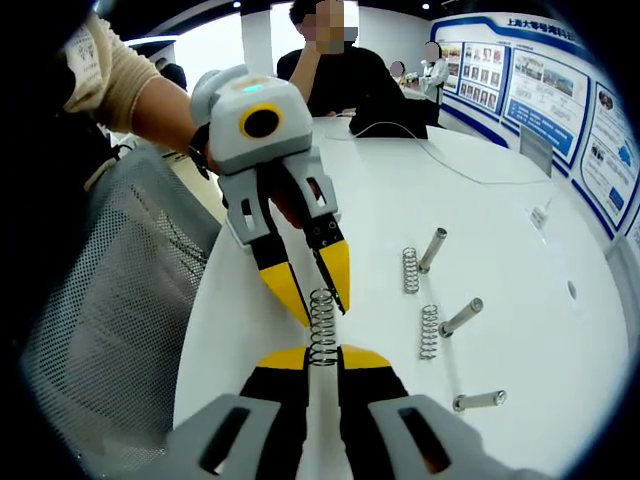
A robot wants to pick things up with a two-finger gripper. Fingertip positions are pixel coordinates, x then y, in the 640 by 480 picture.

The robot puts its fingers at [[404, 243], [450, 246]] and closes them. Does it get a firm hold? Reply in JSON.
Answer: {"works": true}

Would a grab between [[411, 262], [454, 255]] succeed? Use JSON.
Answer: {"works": true}

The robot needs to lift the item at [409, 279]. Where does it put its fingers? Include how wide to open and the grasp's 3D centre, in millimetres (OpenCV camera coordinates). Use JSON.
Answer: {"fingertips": [[417, 256], [445, 259]], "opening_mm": 33, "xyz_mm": [110, 11, 194]}

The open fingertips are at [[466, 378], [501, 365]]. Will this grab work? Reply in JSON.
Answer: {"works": false, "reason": "misses"}

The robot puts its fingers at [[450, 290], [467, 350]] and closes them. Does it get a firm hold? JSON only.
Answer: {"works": true}

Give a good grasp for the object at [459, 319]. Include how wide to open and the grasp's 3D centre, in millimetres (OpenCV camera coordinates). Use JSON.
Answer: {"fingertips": [[449, 304], [469, 334]], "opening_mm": 34, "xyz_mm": [119, 63, 149]}

